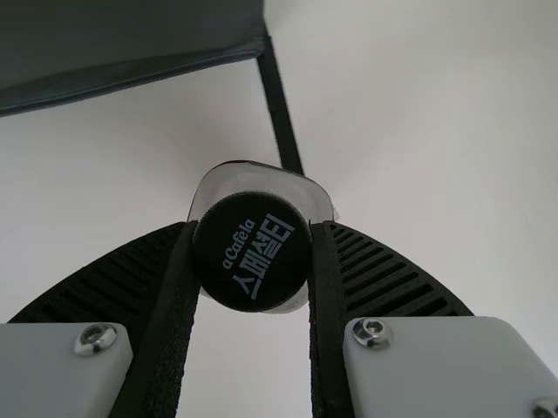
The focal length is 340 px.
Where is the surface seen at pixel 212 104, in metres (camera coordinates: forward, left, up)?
(0.318, 0.063, 0.096)

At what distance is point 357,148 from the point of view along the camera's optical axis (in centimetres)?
32.6

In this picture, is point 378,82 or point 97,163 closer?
point 97,163

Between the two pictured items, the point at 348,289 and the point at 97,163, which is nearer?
the point at 348,289

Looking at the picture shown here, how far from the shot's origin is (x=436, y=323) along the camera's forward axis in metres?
0.065

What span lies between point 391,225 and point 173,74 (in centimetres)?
24.6

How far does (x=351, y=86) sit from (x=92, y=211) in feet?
0.874

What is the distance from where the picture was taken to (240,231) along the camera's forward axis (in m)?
0.105

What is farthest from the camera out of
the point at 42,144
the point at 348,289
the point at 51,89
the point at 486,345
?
the point at 42,144

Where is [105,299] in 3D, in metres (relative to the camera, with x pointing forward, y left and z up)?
(0.080, 0.041, -0.021)

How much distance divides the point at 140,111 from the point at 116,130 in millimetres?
28

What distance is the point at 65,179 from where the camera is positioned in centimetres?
30.4

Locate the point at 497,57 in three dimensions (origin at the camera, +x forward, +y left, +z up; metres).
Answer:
(0.342, -0.220, 0.153)

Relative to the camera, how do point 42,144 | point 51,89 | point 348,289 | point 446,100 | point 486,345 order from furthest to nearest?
1. point 446,100
2. point 42,144
3. point 51,89
4. point 348,289
5. point 486,345

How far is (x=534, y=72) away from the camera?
0.344 m

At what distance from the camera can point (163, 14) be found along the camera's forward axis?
23.1 cm

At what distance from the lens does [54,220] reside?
0.990ft

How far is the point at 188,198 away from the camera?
0.312m

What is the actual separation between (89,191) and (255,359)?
21.2cm

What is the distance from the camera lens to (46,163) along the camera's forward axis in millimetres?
304

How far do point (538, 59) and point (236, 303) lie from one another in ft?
1.337

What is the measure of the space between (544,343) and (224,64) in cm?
40.9

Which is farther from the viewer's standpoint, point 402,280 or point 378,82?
point 378,82
